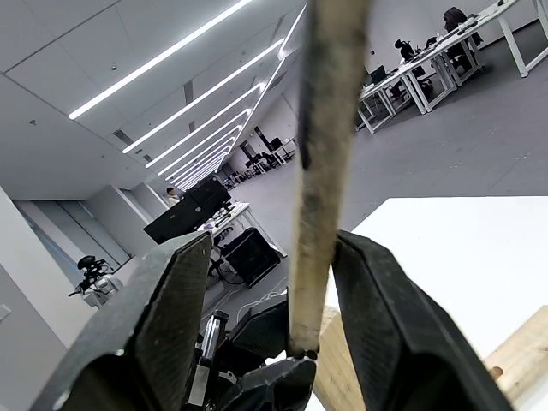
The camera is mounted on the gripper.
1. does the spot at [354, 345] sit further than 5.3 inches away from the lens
No.
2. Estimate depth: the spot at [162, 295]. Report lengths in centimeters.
6.1 centimeters.
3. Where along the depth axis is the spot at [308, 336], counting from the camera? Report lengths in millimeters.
112 millimeters.
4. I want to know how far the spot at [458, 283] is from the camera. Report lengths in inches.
15.6 inches.
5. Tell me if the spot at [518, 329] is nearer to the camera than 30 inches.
Yes.
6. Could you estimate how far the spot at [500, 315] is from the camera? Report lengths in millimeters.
321 millimeters.
